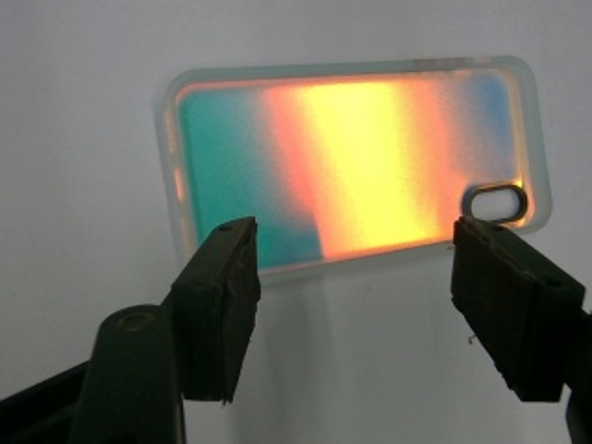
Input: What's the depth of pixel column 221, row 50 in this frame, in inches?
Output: 5.5 inches.
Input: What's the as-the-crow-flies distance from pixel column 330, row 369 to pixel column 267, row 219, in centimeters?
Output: 6.1 centimeters.
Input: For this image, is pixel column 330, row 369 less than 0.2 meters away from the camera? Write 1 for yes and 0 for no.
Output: 1
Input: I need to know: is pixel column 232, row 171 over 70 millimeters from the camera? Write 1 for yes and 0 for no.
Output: 1
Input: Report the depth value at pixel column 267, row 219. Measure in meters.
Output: 0.145 meters.
